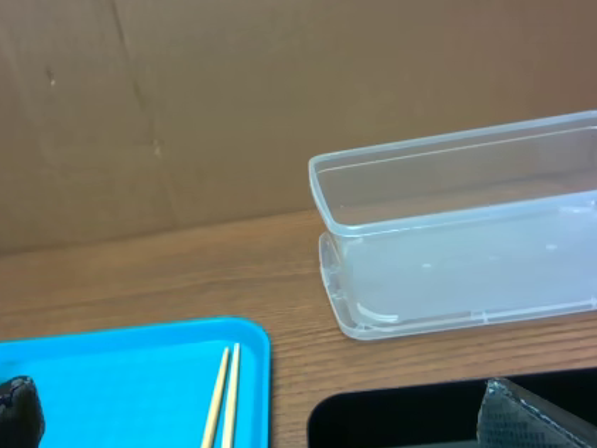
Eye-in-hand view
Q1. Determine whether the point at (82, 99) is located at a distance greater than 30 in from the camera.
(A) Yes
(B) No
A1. (B) No

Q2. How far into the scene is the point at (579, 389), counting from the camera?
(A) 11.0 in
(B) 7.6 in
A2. (A) 11.0 in

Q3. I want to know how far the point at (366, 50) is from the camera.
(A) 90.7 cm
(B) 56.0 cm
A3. (B) 56.0 cm

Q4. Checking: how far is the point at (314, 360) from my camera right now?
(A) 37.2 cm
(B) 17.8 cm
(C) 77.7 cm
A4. (A) 37.2 cm

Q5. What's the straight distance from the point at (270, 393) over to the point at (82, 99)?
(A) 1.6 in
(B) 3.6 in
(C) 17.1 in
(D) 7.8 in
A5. (C) 17.1 in

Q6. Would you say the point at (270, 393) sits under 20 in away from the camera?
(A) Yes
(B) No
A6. (A) Yes

